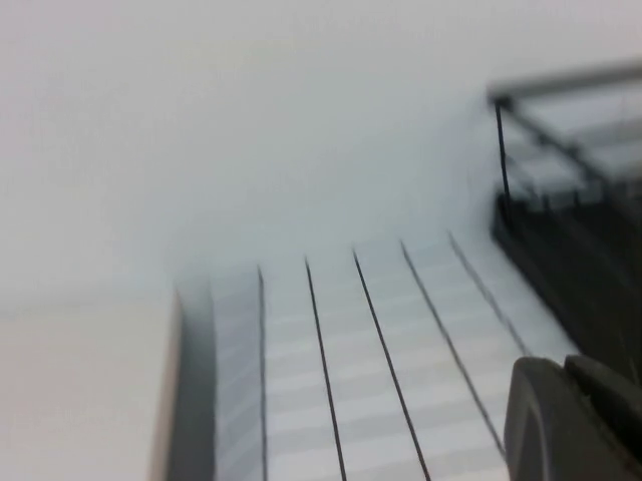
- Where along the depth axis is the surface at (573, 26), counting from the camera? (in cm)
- Its depth is about 54.4 cm.
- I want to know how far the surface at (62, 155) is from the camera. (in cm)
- 50.9 cm, roughly.
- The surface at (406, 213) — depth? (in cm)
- I'd say 58.9 cm.
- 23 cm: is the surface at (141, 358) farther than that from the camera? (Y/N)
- Y
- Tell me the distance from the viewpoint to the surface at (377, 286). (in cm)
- 53.6 cm or so.
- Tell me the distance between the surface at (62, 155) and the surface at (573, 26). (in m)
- About 0.454 m, straight-line.
